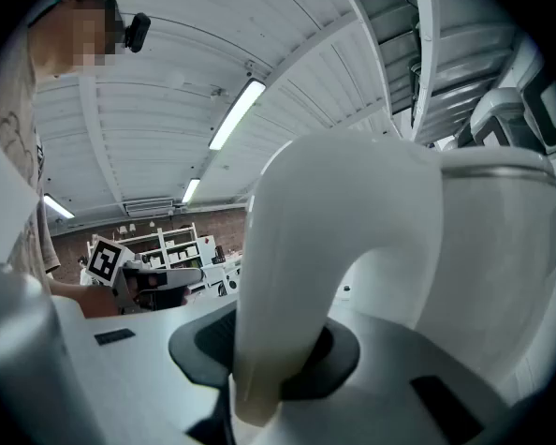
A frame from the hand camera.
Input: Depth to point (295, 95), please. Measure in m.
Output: 1.68 m
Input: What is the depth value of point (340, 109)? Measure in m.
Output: 2.15 m
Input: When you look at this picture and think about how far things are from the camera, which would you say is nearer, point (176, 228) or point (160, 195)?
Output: point (160, 195)
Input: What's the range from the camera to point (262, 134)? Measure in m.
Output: 2.45 m
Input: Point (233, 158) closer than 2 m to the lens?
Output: no
